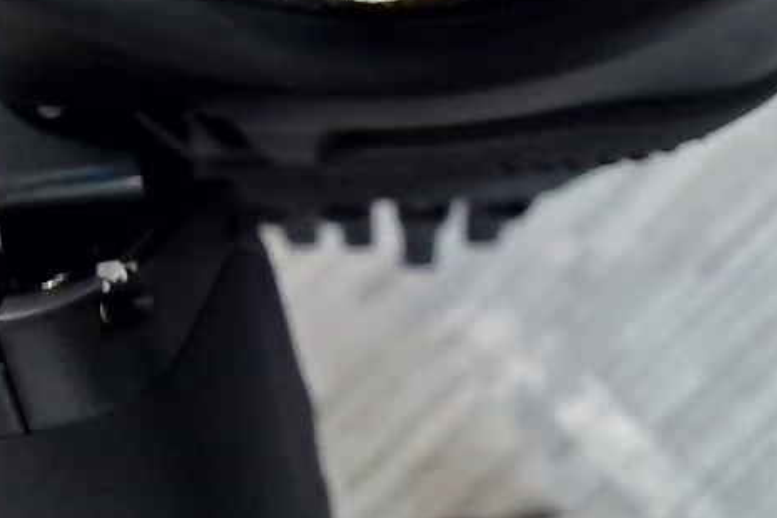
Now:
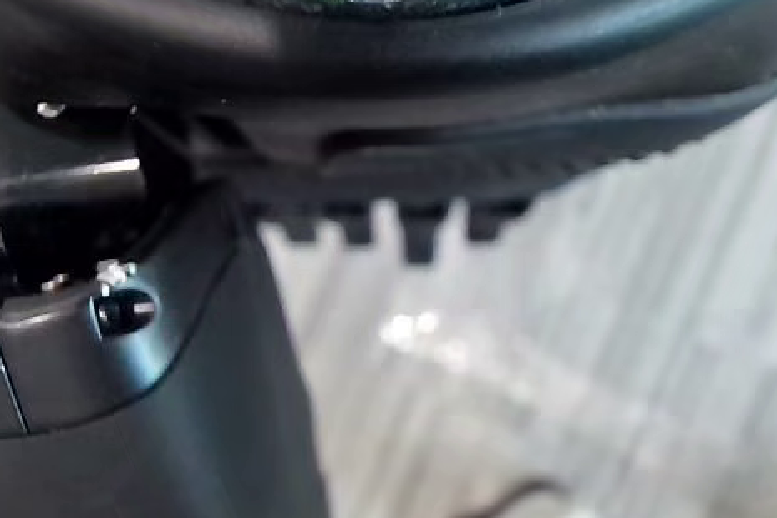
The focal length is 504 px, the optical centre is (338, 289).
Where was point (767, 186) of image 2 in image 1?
out of view
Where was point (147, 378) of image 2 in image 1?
moved
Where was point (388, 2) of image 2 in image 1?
moved
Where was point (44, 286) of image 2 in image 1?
on the gripper
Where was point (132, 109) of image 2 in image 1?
on the gripper
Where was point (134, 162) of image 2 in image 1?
moved
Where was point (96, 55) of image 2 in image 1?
on the gripper
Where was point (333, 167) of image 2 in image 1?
on the gripper
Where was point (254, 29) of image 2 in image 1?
moved
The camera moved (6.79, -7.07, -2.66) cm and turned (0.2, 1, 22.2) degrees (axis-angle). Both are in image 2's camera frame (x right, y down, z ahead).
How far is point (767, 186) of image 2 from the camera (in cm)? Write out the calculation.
Same point in image 1: out of view, so can't triangulate
Depth ~ 53.0 cm
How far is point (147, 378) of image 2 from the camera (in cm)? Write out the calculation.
Same point in image 1: it moved, so can't triangulate
Depth ~ 5.5 cm
